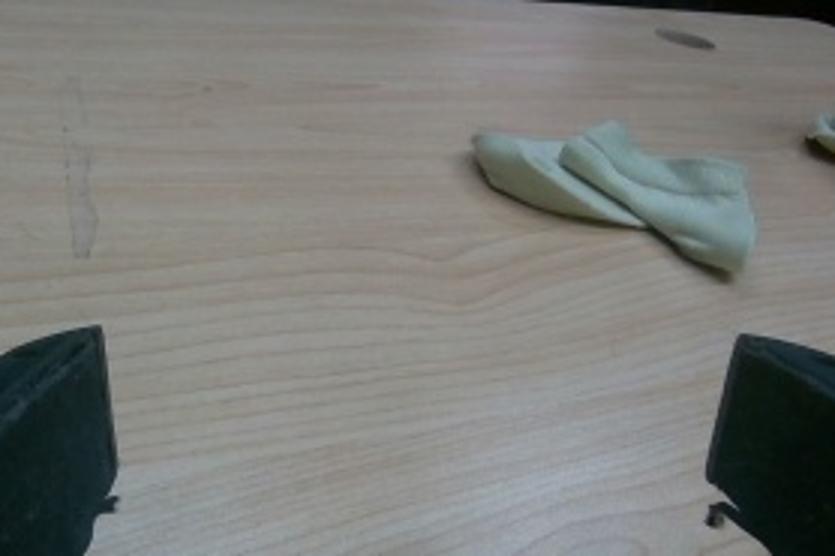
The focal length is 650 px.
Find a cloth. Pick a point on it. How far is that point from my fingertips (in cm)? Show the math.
Where the fingertips would meet: at (407, 380), depth ≈ 11.4 cm
Cloth: at (587, 178), depth ≈ 29.1 cm
Ahead = object depth - fingertip depth = 29.1 - 11.4 = 17.7 cm
Right of the fingertips ≈ 9.6 cm
Down from the fingertips ≈ -7.8 cm
Straight-line distance = sqrt(ahead^2 + right^2 + down^2) = sqrt(17.7^2 + 9.6^2 + (-7.8)^2) = 21.6 cm
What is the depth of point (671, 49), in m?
0.504
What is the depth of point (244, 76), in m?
0.346
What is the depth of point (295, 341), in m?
0.193
